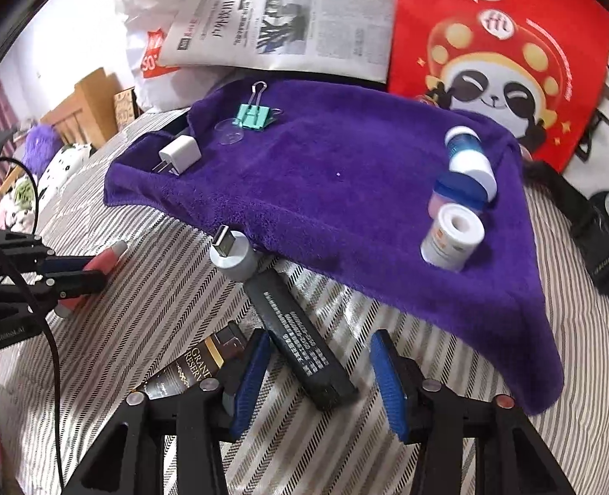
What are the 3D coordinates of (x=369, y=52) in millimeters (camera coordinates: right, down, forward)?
(66, -216, 217)

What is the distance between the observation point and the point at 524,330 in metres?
0.082

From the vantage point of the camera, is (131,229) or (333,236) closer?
(333,236)

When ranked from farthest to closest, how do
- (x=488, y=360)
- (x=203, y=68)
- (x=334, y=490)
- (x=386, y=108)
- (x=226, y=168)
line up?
1. (x=203, y=68)
2. (x=386, y=108)
3. (x=226, y=168)
4. (x=488, y=360)
5. (x=334, y=490)

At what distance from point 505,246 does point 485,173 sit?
54 millimetres

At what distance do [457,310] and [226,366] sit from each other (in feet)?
0.329

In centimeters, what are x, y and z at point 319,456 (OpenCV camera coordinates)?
(0.5, 9.4, 8.8)

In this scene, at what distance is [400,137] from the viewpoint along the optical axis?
227mm

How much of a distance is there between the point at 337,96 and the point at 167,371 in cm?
29.0

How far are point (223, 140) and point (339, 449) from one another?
0.898ft

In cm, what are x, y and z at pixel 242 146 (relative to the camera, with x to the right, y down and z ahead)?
(-6.0, -9.7, 23.0)

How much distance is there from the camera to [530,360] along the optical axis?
8.1 cm

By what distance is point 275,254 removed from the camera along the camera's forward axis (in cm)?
14.6

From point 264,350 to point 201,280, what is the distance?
0.069 meters

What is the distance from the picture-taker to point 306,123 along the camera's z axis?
0.817 ft

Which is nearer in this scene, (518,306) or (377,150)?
(518,306)

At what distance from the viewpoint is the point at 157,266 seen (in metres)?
0.159

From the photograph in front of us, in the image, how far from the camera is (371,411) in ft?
0.326

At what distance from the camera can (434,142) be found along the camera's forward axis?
0.217m

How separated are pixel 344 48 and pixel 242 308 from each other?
28.2 cm

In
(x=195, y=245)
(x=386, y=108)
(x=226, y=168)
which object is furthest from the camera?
(x=386, y=108)

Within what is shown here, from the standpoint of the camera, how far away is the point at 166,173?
0.684 feet

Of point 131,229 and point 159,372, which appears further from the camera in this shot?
point 131,229
